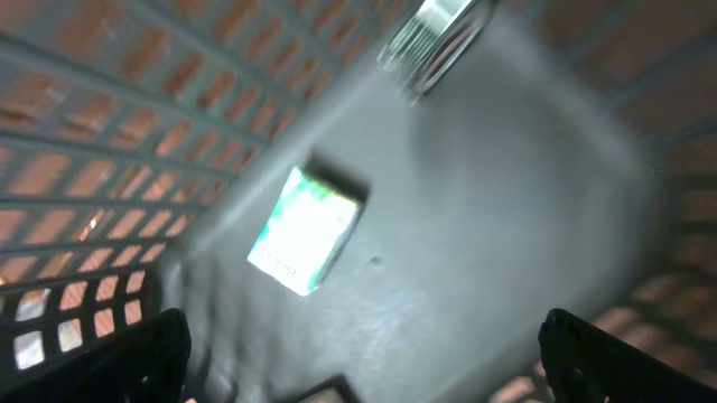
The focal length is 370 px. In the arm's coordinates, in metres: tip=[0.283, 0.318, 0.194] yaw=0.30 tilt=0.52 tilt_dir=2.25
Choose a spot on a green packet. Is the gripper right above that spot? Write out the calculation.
Green packet: at (315, 214)
Going straight down, the gripper lands at: (407, 255)
Gap right in the picture ~ -0.060 m
Gap up in the picture ~ 0.029 m
Picture right, in the arm's axes = (cos(yaw), sin(yaw)) = (cos(0.30), sin(0.30)) = (0.955, 0.296)
Picture up, in the arm's axes = (-sin(yaw), cos(yaw)) = (-0.296, 0.955)
Move = gap right * picture right + gap up * picture up = -0.060 * (0.955, 0.296) + 0.029 * (-0.296, 0.955) = (-0.066, 0.010) m
Target = tip + move = (0.283, 0.318) + (-0.066, 0.010) = (0.217, 0.328) m
Length of the move = sqrt((-0.066)**2 + 0.010**2) = 0.067 m
Lined up (within 0.02 m)? 0.067 >= 0.02, so no
